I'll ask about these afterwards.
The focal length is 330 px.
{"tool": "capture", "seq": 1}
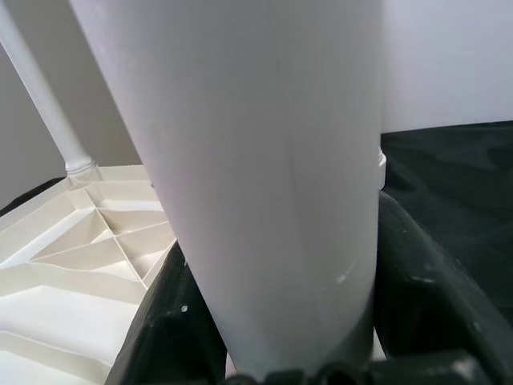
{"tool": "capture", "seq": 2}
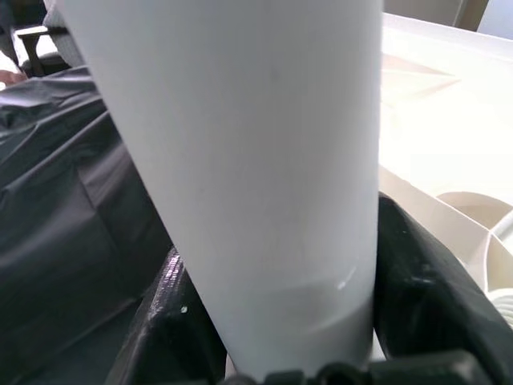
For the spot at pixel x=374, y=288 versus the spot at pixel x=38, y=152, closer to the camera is the spot at pixel x=374, y=288.
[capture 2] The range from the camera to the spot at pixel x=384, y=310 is 6.1 centimetres.
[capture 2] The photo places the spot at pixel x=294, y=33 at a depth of 4.5 centimetres.
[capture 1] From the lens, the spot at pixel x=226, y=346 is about 6.8 centimetres away.
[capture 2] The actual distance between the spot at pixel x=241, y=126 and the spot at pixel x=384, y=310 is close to 4.3 centimetres.
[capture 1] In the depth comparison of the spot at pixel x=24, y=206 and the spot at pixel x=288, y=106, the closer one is the spot at pixel x=288, y=106.
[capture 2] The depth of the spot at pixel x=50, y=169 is 26.0 centimetres.
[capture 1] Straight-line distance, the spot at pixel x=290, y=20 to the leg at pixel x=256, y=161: 2.1 centimetres.
